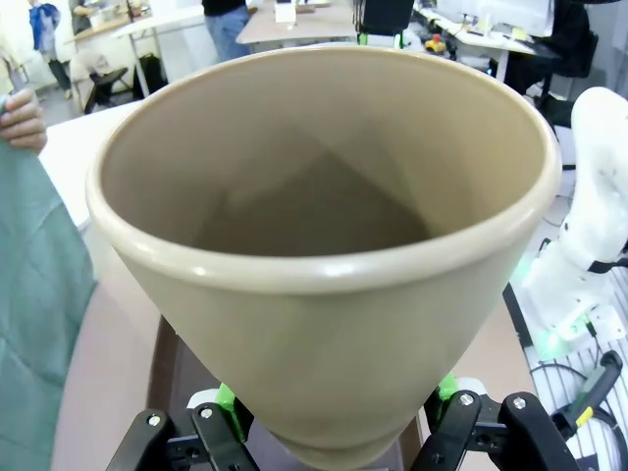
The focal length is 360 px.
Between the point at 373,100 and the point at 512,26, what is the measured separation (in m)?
1.981

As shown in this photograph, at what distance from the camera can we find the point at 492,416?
8.9cm

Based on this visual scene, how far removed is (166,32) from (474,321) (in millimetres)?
3572

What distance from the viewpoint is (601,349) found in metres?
0.483

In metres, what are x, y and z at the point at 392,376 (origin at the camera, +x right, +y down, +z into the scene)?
(0.016, 0.027, 0.066)

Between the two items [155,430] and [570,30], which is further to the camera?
[570,30]

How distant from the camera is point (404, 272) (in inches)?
1.87

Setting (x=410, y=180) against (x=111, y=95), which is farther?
(x=111, y=95)

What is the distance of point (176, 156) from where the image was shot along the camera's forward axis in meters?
0.095

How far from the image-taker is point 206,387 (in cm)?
37.7

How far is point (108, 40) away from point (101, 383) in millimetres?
3736

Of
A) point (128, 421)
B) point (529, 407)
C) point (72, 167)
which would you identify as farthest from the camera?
point (72, 167)

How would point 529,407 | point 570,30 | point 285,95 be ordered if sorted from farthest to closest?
point 570,30
point 285,95
point 529,407

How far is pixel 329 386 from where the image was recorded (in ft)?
0.216

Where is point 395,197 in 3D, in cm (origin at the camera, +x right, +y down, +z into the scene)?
(2.9, -1.5, 12.2)

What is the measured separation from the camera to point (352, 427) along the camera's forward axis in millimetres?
87

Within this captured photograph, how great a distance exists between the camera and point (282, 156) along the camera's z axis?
118 millimetres

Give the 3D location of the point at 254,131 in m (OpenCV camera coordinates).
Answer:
(-0.019, -0.035, 0.111)

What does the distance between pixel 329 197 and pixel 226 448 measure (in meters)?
0.089

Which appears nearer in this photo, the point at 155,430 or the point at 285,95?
the point at 155,430

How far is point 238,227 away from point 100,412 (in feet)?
1.311

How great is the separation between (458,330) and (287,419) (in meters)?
0.052

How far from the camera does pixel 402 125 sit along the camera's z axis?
0.354 feet
